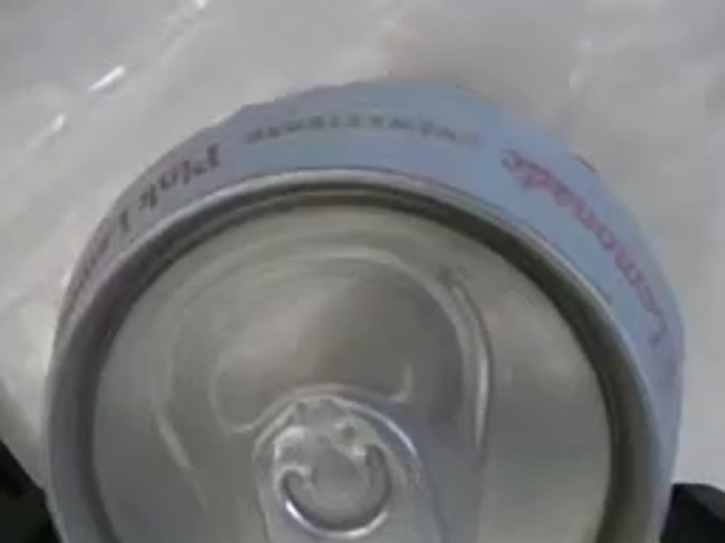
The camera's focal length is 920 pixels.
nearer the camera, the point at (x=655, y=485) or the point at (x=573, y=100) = point at (x=655, y=485)
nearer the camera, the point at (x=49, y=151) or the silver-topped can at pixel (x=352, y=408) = silver-topped can at pixel (x=352, y=408)
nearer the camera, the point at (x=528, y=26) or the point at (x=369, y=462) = point at (x=369, y=462)
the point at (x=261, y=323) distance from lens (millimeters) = 89
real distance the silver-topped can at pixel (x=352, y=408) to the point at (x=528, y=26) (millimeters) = 120
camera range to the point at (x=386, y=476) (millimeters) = 87
